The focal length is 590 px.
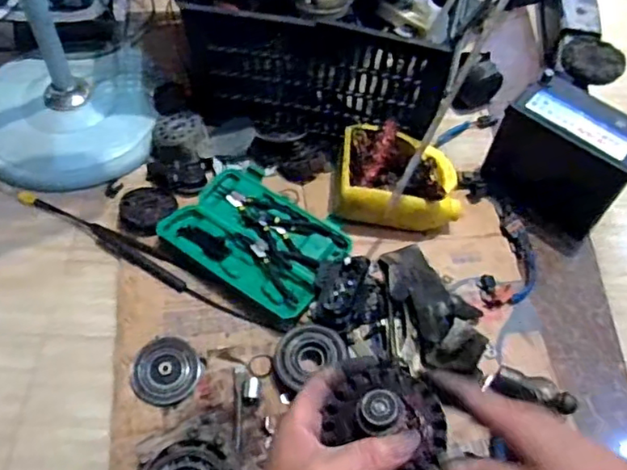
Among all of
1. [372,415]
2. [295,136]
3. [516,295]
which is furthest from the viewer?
[295,136]

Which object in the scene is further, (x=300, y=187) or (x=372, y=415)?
(x=300, y=187)

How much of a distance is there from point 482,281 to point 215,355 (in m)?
0.49

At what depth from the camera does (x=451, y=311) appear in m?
1.00

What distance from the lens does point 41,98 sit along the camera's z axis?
1169 mm

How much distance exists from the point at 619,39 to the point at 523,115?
1.70 m

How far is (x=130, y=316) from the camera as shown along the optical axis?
980 mm

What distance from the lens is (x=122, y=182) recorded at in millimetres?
1136

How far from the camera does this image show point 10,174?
1125mm

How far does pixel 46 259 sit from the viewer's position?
3.419 feet

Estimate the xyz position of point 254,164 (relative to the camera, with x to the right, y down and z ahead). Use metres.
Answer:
(-0.115, -0.137, 1.148)

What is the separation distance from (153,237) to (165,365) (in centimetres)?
23.7

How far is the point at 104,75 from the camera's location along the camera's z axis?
1.23m

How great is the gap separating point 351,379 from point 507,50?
1.39 metres

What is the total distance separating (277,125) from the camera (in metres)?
1.20

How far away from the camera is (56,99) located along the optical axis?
117.6 centimetres

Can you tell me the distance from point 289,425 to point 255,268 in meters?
0.65

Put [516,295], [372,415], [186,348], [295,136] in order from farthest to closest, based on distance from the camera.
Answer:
[295,136]
[516,295]
[186,348]
[372,415]

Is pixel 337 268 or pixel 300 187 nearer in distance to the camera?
pixel 337 268

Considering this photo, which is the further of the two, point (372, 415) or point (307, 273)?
point (307, 273)

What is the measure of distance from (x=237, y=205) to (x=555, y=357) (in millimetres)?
616

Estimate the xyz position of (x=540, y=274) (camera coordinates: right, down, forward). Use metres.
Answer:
(0.420, 0.072, 1.098)

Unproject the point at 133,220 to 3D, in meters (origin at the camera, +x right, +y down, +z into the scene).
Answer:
(-0.318, -0.026, 1.050)
